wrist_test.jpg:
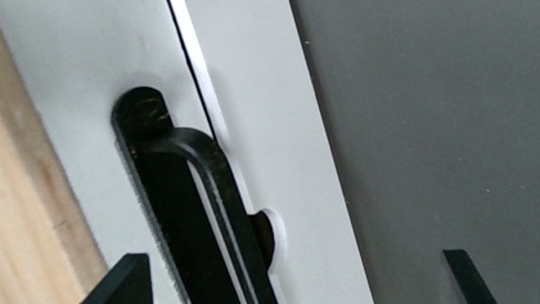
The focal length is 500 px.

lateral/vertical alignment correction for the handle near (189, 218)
left 5.1 centimeters / up 0.4 centimeters

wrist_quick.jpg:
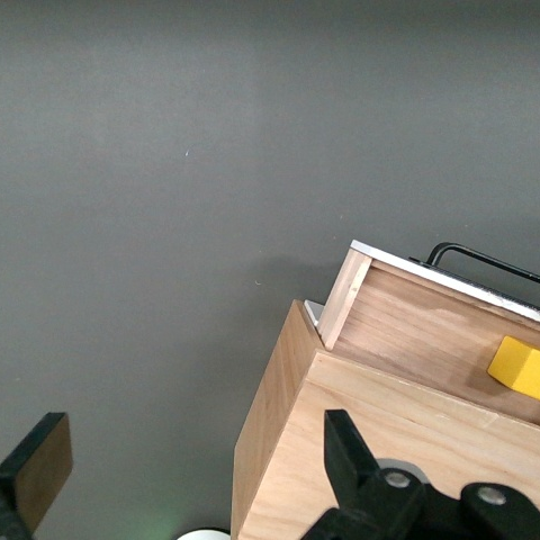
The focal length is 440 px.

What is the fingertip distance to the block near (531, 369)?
44.2 centimeters

